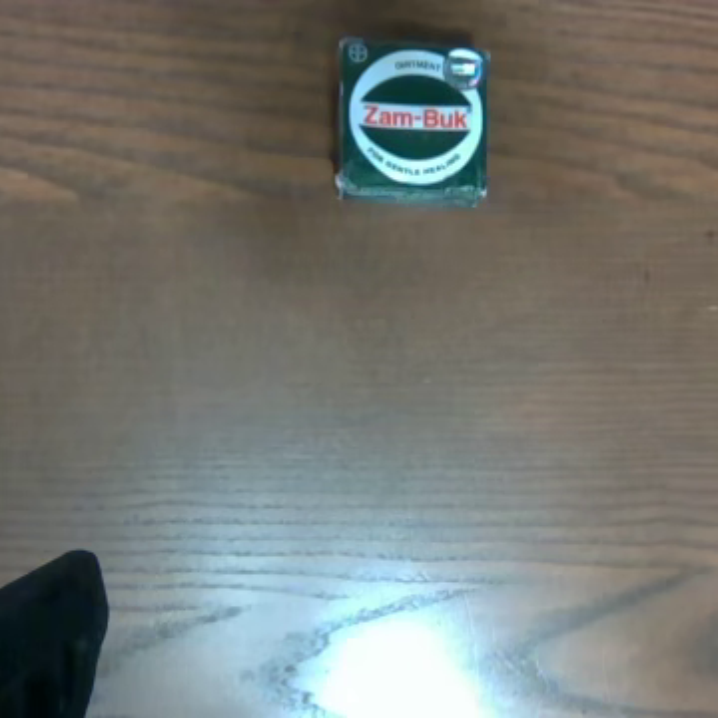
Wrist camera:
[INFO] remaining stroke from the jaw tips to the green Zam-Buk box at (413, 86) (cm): 22.2
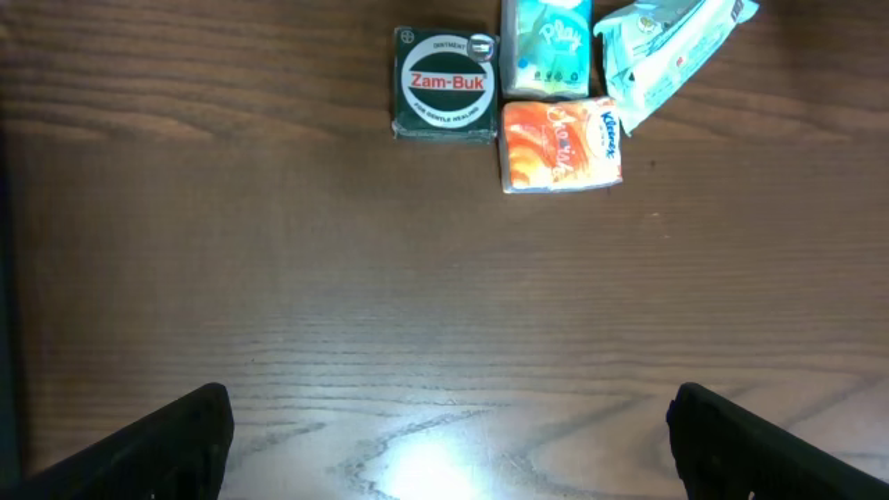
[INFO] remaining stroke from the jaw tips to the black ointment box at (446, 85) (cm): 21.5
